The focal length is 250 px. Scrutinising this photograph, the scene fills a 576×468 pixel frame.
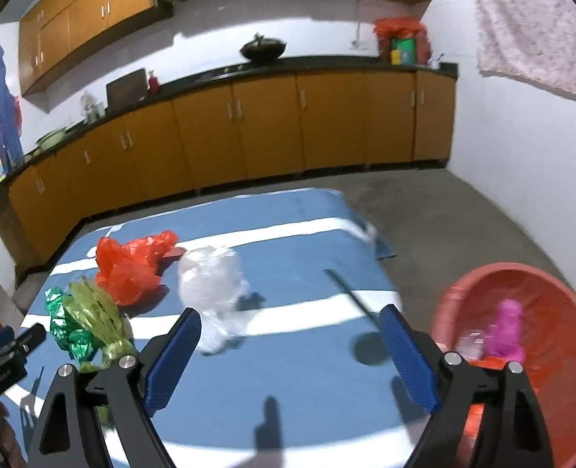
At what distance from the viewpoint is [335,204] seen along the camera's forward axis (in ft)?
1.217

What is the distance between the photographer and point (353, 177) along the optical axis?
1.605 m

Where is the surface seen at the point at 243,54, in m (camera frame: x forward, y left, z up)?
(1.308, 0.300, 1.196)

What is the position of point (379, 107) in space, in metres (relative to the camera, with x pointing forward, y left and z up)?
(1.357, -0.580, 0.815)

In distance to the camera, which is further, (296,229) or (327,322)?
(296,229)

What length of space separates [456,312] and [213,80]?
1.515 m

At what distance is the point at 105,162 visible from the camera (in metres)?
1.356

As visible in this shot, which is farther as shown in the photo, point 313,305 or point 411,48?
point 411,48

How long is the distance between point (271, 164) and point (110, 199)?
1261mm

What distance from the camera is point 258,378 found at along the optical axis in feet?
0.545

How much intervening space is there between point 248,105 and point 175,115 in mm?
459

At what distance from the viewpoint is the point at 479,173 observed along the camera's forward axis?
1.277 metres

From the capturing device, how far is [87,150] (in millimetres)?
1269

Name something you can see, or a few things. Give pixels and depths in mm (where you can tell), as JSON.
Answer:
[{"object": "thin dark stick", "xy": [348, 290], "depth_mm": 224}, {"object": "red basket", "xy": [540, 286]}, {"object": "clear bag", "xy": [211, 278]}, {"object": "pink bag", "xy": [506, 334]}]

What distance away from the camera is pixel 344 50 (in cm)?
155.3

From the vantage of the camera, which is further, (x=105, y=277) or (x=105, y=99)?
(x=105, y=99)

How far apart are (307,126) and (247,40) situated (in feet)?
3.087

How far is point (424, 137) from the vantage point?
4.858 feet
